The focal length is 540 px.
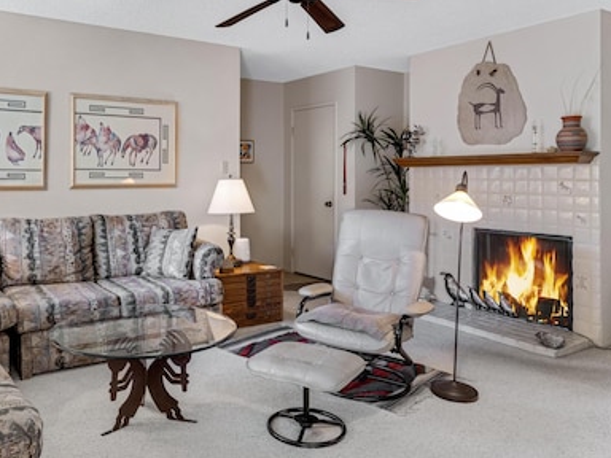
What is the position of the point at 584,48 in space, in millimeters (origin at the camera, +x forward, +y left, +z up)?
(4304, -2097, 1384)

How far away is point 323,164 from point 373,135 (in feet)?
2.29

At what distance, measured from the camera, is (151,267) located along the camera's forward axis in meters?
4.23

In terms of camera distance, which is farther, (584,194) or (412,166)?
(412,166)

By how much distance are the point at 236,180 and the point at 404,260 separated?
6.17 ft

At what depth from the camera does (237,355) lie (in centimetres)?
391

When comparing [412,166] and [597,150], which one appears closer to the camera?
[597,150]

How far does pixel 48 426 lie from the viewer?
2.71 m

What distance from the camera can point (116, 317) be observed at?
11.8 ft

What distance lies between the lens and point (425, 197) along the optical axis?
550cm

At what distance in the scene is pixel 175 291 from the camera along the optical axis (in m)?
3.91

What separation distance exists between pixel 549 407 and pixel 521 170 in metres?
2.12

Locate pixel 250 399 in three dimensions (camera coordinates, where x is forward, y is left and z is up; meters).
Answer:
(3.16, 0.33, -0.97)

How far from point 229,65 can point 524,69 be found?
2.58 meters

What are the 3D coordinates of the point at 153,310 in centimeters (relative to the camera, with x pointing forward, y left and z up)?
(375, 107, -57)

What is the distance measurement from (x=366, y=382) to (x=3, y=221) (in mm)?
2827

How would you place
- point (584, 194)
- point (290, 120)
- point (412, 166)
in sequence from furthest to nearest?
point (290, 120)
point (412, 166)
point (584, 194)

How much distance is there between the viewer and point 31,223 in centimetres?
389

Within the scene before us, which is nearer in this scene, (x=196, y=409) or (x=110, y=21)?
(x=196, y=409)

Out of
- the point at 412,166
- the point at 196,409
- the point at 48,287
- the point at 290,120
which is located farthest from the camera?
the point at 290,120

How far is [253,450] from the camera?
2.61 meters

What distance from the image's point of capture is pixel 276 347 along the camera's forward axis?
290 cm

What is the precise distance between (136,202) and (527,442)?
334 cm
